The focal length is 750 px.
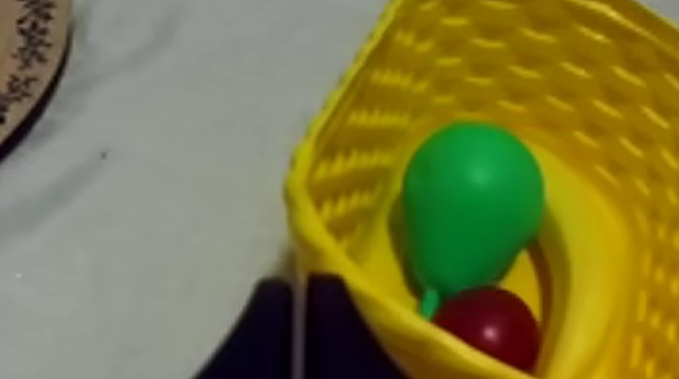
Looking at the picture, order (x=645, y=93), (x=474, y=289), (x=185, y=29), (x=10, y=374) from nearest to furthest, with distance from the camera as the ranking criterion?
(x=10, y=374) → (x=474, y=289) → (x=645, y=93) → (x=185, y=29)

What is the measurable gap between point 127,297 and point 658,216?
0.830 ft

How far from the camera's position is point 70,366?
27.0 centimetres

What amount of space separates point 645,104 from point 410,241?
0.462 feet

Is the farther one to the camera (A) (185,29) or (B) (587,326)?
(A) (185,29)

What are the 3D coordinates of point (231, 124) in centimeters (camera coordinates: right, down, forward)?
(-5.4, -3.2, 37.0)

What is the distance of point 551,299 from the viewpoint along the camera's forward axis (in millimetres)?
335

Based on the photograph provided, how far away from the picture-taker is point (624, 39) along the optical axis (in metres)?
0.338

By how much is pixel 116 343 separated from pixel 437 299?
5.26 inches

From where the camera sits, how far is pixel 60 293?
289mm

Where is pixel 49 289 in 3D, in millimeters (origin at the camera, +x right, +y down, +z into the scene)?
(-119, 42, 289)

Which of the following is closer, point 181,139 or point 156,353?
point 156,353

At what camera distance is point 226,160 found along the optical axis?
0.354m

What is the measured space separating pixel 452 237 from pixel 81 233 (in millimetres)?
158

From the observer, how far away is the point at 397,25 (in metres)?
0.290

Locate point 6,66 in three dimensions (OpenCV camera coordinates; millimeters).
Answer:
(-171, -61, 353)

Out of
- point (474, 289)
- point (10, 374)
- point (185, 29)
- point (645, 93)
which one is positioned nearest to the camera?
point (10, 374)

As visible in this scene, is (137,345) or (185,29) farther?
(185,29)

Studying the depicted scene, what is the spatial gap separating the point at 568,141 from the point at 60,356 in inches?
10.55

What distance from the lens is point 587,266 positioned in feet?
1.115

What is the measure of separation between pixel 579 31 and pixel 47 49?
0.269 m

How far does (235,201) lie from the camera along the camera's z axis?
0.339 metres

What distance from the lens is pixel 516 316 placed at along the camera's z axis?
0.965 ft
